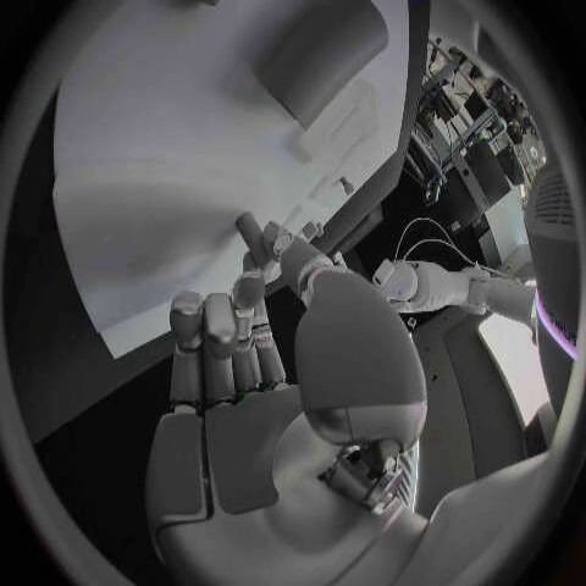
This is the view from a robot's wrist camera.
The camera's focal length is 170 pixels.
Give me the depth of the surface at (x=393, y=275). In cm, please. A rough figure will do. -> The camera is separated from the surface at (x=393, y=275) by 35 centimetres.
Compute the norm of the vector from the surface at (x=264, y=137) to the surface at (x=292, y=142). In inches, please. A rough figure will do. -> The straight-line distance between the surface at (x=264, y=137) and the surface at (x=292, y=142) is 1 inch.
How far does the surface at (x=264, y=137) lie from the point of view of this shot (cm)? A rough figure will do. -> The distance from the camera to the surface at (x=264, y=137) is 9 centimetres.
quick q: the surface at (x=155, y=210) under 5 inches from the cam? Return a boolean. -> true
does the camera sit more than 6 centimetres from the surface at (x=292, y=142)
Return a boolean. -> true
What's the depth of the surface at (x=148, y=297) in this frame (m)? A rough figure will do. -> The distance from the camera to the surface at (x=148, y=297) is 0.12 metres.
